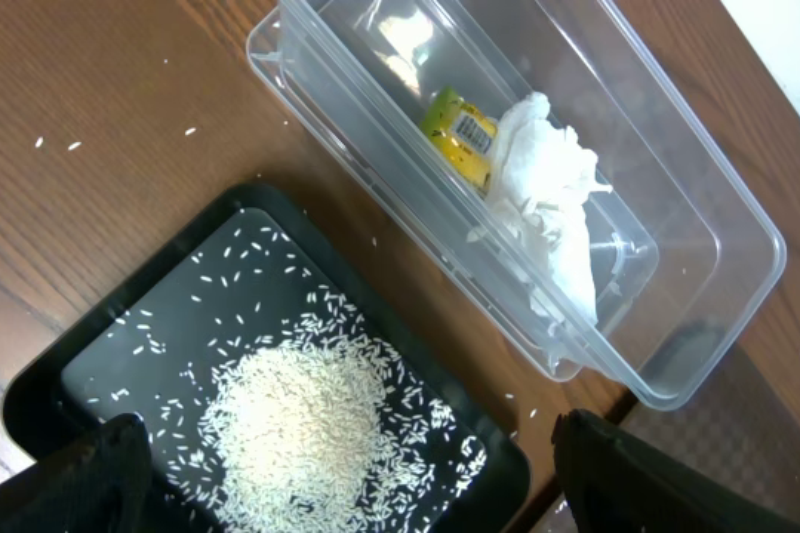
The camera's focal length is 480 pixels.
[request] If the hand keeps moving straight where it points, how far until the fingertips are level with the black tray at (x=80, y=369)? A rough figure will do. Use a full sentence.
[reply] The along-axis distance from the fingertips to the black tray at (x=80, y=369) works out to 15cm.
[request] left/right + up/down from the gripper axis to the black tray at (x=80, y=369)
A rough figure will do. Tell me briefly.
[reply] Shift 16cm left and 10cm down.
